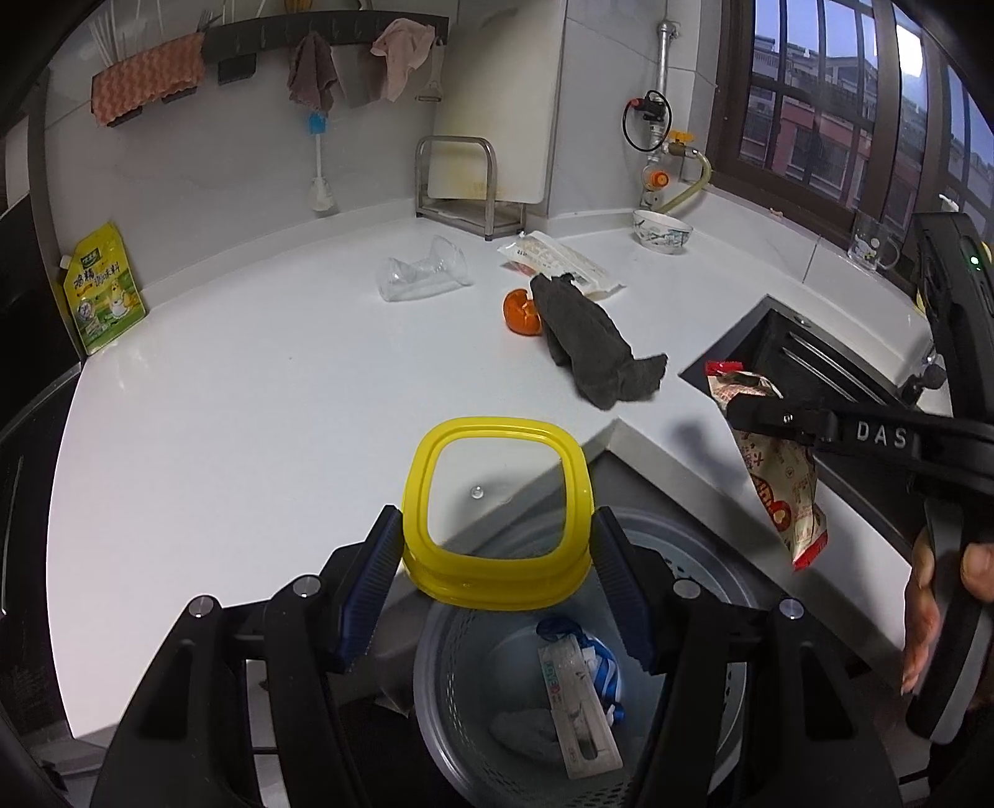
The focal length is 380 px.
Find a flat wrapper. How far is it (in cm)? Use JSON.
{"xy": [558, 262], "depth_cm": 42.2}
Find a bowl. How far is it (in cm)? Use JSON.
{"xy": [663, 230], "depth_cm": 56.3}
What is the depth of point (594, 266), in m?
0.45
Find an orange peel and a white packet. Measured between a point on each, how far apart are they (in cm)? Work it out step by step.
Orange peel: at (521, 312), depth ~ 33.7 cm
White packet: at (576, 710), depth ~ 31.9 cm
Difference across the image ~ 42.0 cm
Depth difference = 33.7 - 31.9 = 1.8 cm
Straight-line distance = sqrt(difference across the image**2 + depth difference**2) = sqrt(42.0**2 + 1.8**2) = 42.0 cm
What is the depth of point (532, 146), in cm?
43.6
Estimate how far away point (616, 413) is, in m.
0.28
